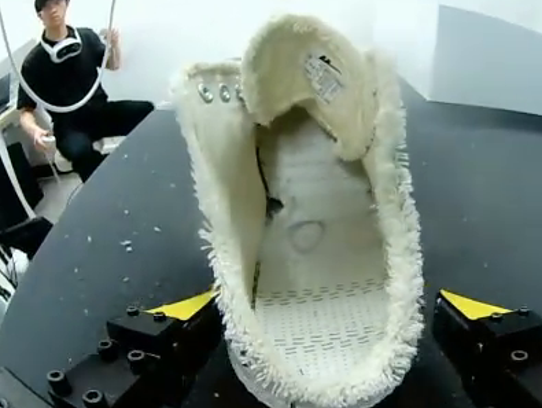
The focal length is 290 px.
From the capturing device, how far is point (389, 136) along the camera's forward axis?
0.096 m

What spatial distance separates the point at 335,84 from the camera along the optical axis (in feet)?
0.441

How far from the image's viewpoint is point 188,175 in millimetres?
234

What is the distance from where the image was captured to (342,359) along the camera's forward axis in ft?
0.316

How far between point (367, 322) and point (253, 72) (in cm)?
12.3

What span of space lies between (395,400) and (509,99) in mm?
449

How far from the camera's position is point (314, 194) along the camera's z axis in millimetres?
163

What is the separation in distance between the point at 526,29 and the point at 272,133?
16.31 inches

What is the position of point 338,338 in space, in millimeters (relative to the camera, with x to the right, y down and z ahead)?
(25, 54, 104)

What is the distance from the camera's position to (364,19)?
120.9 centimetres

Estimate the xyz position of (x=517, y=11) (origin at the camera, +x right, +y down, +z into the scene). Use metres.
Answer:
(1.393, -1.177, 0.954)

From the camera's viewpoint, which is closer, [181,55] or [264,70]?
[264,70]

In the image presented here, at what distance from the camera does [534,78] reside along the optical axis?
0.275m

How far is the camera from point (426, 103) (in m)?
0.330

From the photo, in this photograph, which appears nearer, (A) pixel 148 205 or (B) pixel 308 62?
(B) pixel 308 62

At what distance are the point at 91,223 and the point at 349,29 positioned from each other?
4.881 ft

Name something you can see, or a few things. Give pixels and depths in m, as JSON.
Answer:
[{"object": "shoe", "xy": [317, 268], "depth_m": 0.134}, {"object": "tongue", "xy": [309, 76], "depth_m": 0.137}]

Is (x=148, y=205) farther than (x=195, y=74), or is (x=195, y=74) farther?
(x=148, y=205)
